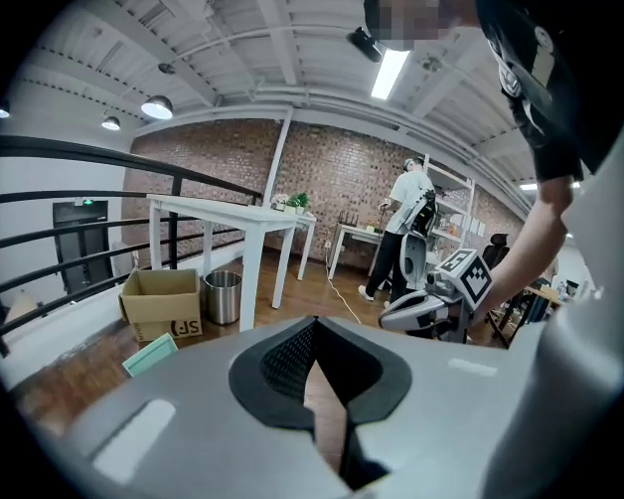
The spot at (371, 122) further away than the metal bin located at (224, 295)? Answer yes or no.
Yes
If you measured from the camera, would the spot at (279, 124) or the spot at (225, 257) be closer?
The spot at (225, 257)
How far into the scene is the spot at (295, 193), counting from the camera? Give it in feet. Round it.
Roughly 8 ft
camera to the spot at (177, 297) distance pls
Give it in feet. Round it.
Roughly 2 ft
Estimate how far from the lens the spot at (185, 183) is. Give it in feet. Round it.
Roughly 8 ft
